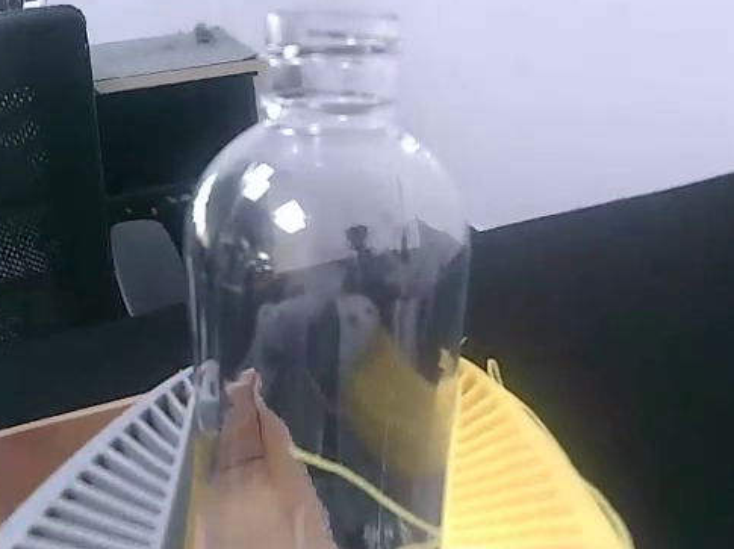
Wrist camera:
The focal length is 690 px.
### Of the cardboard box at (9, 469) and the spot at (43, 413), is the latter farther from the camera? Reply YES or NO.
YES

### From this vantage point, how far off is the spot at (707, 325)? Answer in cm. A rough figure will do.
Roughly 46 centimeters

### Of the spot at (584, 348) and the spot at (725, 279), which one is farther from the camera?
The spot at (725, 279)

